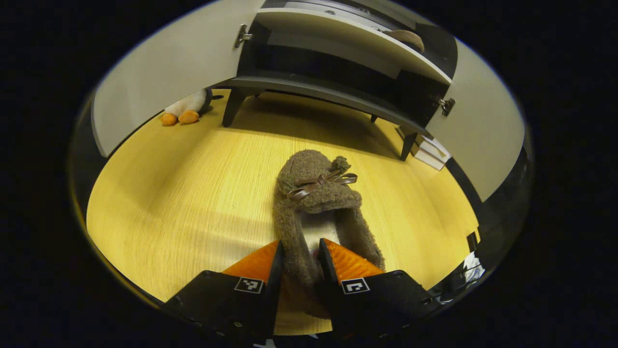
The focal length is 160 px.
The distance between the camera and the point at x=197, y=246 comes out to 11.4 centimeters.
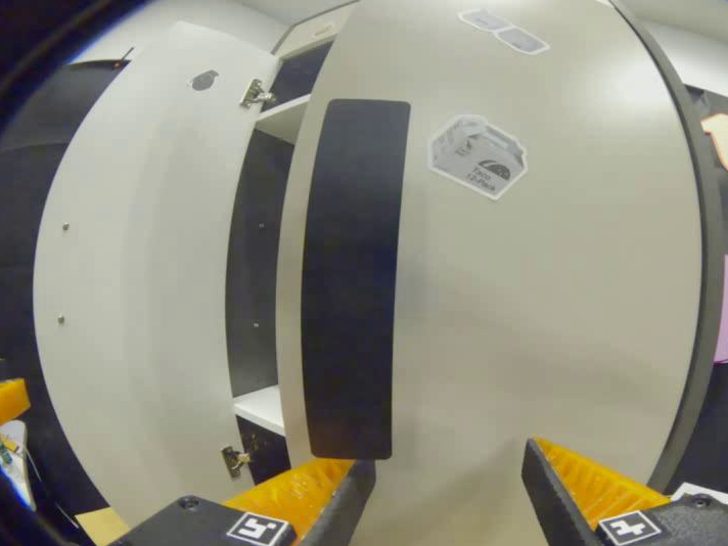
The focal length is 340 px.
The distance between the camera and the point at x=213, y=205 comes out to 37.4 centimeters.
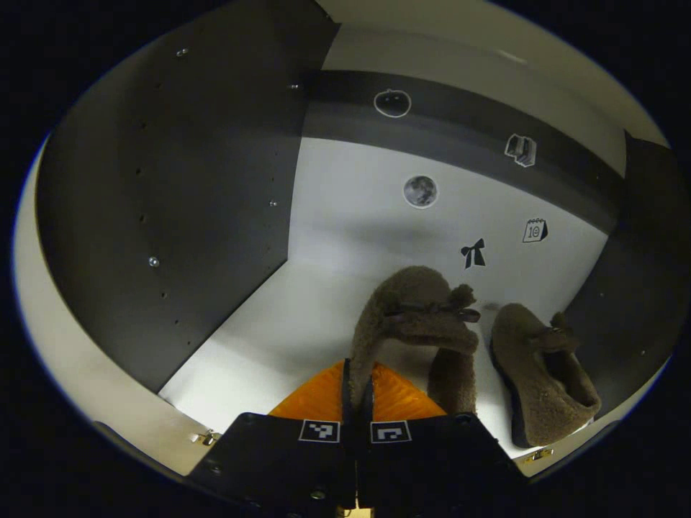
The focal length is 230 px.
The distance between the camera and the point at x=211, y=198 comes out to 14.3 centimeters.
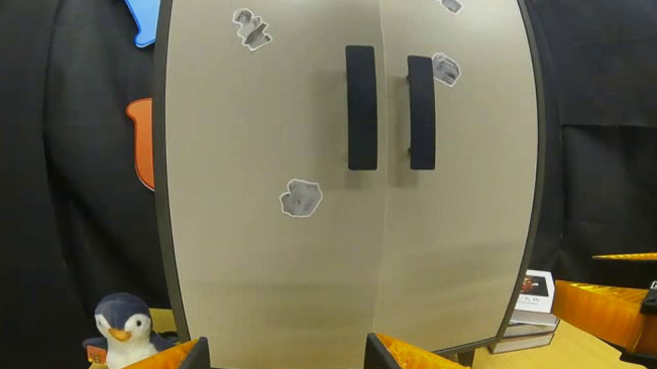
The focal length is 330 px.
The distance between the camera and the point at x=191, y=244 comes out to 30.9 centimeters.
